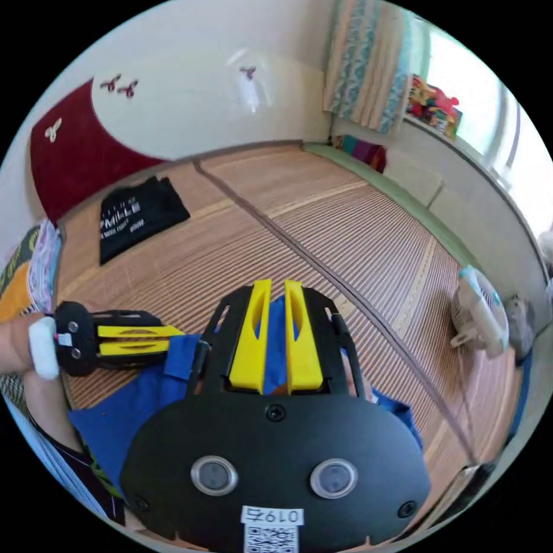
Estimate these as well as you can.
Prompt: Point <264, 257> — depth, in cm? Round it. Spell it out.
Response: fifty centimetres

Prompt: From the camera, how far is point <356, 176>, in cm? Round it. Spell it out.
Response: one hundred six centimetres

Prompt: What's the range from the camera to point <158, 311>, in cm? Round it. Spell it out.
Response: thirty-six centimetres

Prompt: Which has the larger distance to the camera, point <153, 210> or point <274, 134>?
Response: point <274, 134>

